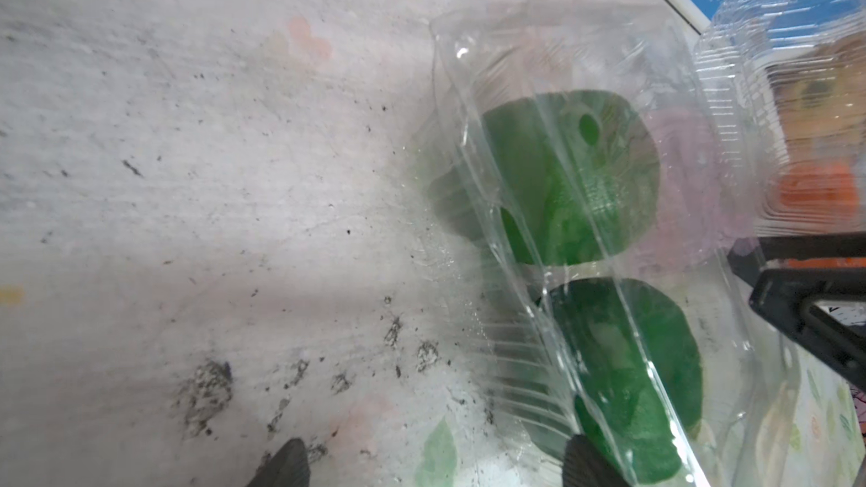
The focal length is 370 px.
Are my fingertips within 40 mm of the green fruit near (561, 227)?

No

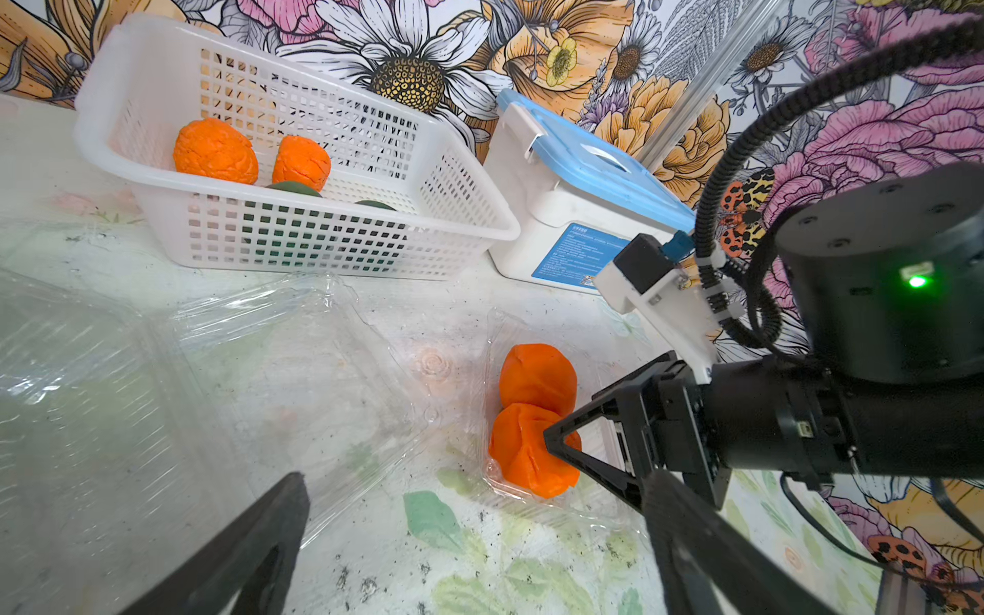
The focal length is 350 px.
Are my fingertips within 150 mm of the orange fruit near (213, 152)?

No

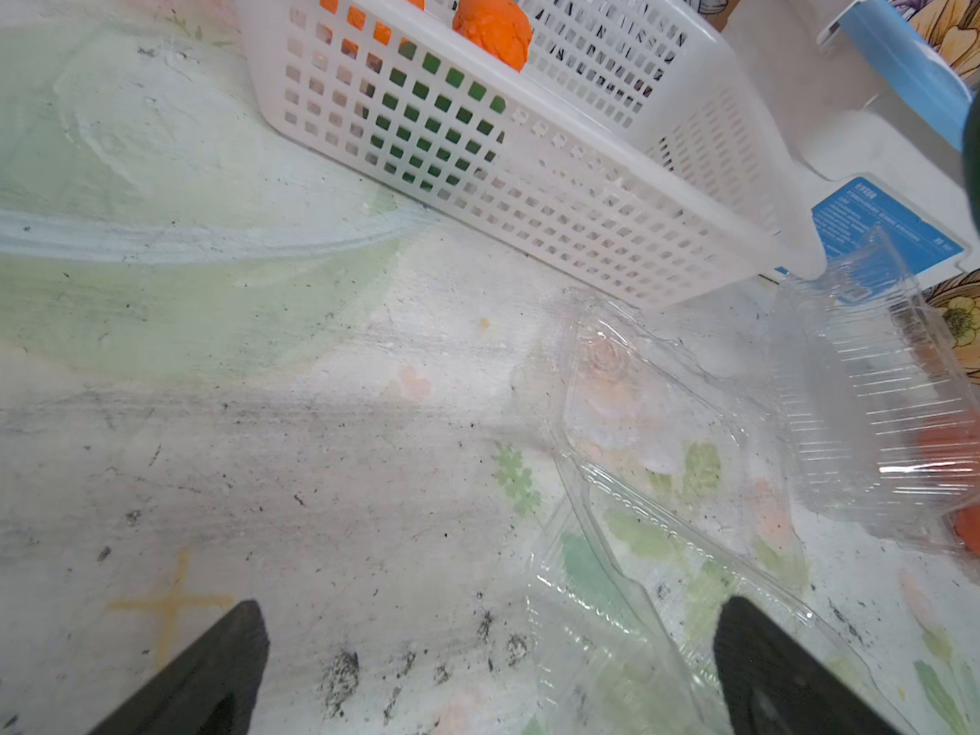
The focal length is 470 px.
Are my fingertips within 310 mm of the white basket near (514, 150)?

Yes

